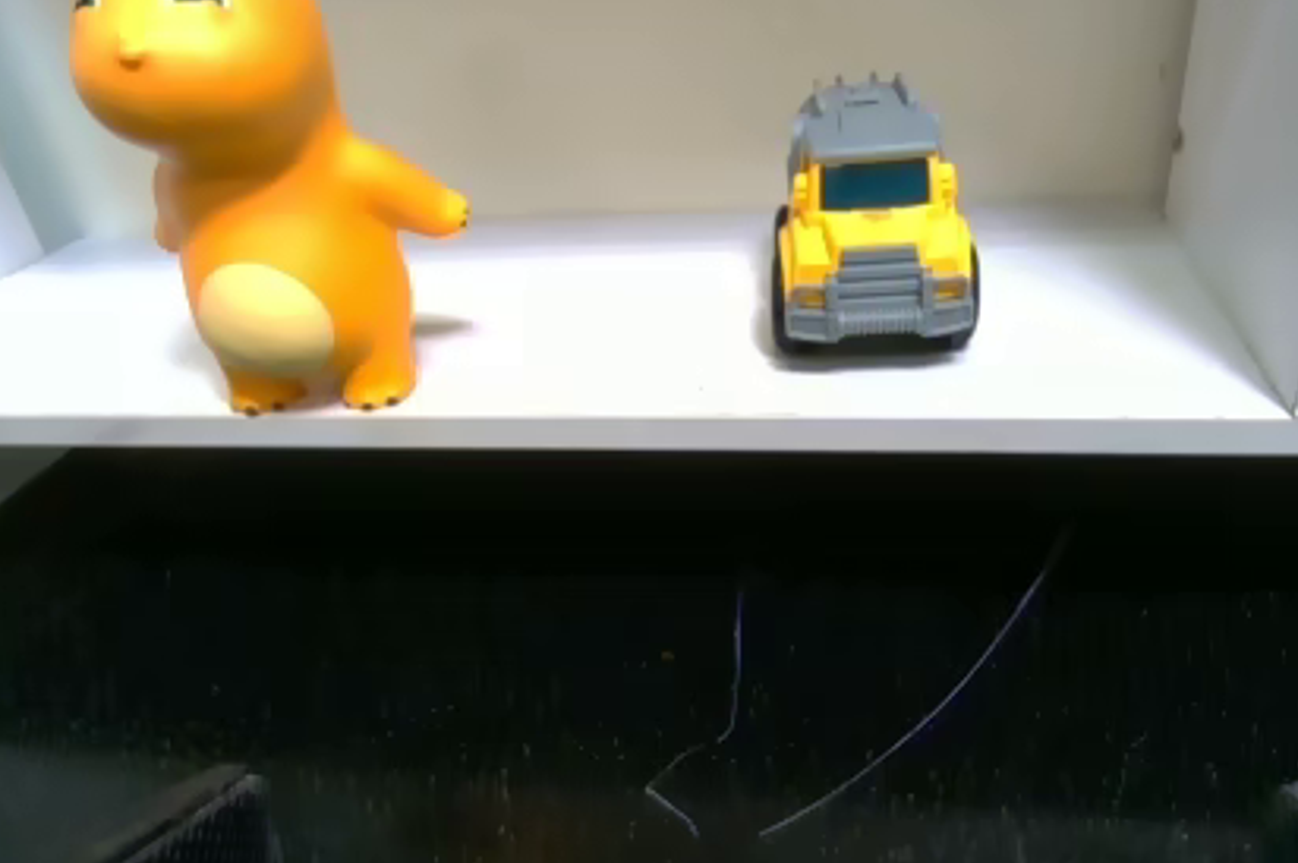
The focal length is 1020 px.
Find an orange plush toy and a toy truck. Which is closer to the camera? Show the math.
Orange plush toy: pixel (203, 55), depth ≈ 25.6 cm
Toy truck: pixel (874, 250), depth ≈ 30.0 cm
Compare the depths: 25.6 < 30.0
Closer to the camera: orange plush toy
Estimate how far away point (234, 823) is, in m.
0.094
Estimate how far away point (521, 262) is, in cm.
42.7
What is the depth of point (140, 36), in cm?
25.1
